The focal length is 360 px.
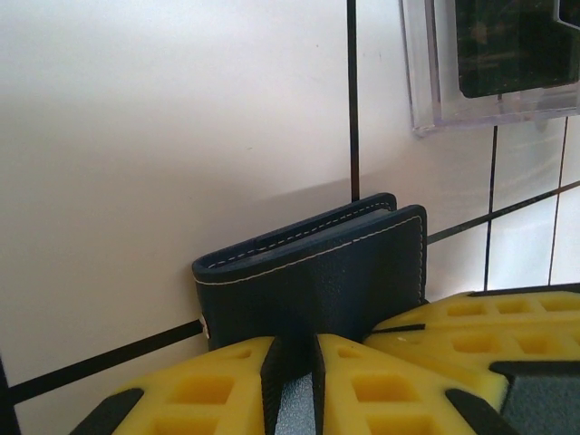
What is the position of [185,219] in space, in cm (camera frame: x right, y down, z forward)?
(-2.5, 0.0, 8.6)

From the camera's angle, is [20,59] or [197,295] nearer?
[20,59]

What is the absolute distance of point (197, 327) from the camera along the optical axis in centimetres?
9.1

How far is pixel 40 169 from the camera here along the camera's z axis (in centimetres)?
6.7

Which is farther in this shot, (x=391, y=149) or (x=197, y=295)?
(x=391, y=149)

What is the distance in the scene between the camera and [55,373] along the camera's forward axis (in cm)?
7.3

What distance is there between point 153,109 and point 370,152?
71 mm

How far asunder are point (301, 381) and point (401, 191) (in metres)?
0.08

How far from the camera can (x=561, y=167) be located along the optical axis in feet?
0.78

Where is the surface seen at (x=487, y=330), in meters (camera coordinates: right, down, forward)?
(0.051, 0.029, 0.092)

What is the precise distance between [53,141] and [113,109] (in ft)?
0.04

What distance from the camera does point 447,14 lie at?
131 millimetres

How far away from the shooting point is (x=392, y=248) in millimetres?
112

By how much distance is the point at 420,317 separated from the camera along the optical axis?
0.11 metres

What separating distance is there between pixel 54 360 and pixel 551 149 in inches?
10.57

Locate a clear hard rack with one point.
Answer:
[424,82]

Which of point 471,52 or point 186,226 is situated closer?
point 186,226

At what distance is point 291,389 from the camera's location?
0.338 feet
